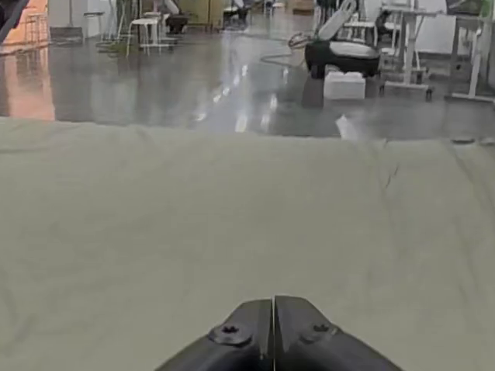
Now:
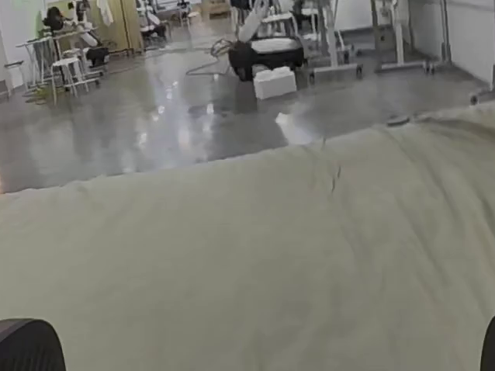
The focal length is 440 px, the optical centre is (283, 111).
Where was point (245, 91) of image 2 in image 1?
[314, 88]
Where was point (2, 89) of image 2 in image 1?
[77, 35]
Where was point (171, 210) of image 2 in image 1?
[226, 170]
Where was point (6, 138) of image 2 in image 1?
[70, 81]
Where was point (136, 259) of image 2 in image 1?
[183, 205]
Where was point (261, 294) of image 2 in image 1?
[298, 262]
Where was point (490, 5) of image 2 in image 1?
out of view
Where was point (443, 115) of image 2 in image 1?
out of view
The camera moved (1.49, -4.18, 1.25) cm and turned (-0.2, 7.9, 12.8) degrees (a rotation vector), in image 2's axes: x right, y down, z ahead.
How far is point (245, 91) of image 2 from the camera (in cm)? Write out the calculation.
Same point in image 1: (314, 88)
Lens distortion: small
With the camera's turn undone = (314, 88) rotated by (0.2, -7.9, -12.8) degrees = (248, 87)
Parallax in y = 87 - 91 = -4 px, too small to triangulate
Depth by eye ≈ 375.5 cm
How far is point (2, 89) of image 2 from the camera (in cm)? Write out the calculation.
Same point in image 1: (77, 35)
Lens distortion: too large to triangulate
Depth by eye ≈ 567.8 cm
